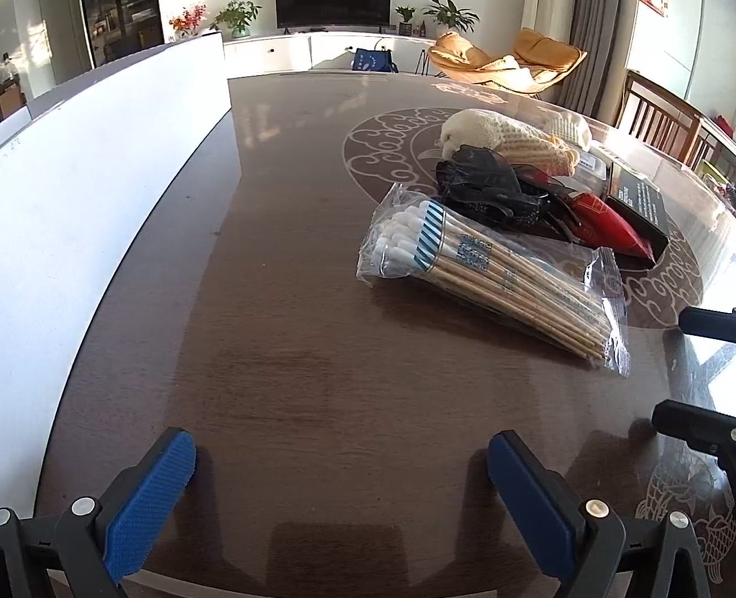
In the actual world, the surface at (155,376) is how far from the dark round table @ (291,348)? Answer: 5.7 cm.
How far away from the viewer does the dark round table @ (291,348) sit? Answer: 13.1 cm.
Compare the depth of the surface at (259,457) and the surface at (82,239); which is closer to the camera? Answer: The surface at (259,457).
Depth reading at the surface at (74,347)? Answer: 11.6 cm.
